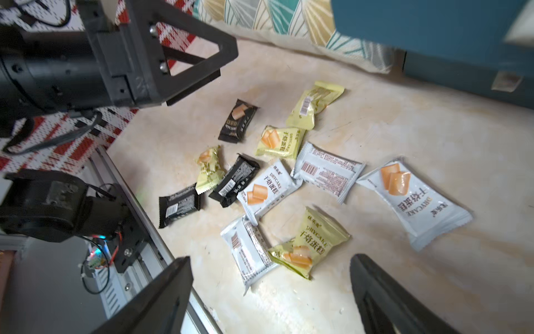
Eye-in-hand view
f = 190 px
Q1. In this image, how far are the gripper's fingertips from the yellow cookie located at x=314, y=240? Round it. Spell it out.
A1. twelve centimetres

